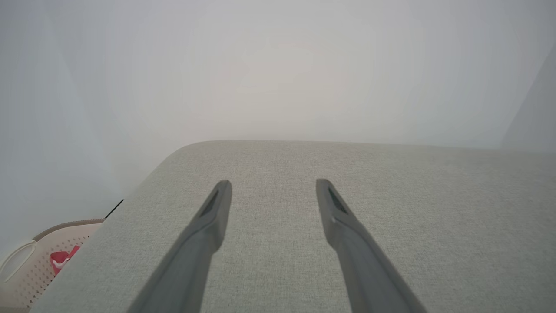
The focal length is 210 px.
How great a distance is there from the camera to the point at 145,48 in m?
0.558

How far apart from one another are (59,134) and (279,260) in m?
0.749

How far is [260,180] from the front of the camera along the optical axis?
361mm

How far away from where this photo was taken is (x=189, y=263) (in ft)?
0.220

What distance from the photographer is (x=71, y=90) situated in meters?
0.611

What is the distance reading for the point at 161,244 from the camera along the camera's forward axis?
0.261 meters

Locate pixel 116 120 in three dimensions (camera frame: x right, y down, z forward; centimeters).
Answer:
(-50.8, -9.6, 66.6)

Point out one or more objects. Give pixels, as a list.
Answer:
- pale perforated basket (30, 265)

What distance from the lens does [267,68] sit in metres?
0.576

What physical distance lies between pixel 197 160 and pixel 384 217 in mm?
353

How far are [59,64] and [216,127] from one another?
46.7 cm

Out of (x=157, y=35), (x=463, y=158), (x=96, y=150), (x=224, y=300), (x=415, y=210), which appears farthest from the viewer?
(x=96, y=150)

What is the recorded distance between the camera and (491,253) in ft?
0.763

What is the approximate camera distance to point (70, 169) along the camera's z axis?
0.638m

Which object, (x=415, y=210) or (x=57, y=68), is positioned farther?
(x=57, y=68)

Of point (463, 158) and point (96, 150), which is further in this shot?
point (96, 150)

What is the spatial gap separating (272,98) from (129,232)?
18.17 inches

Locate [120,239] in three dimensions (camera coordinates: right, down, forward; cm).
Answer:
(-20.3, 11.7, 27.1)
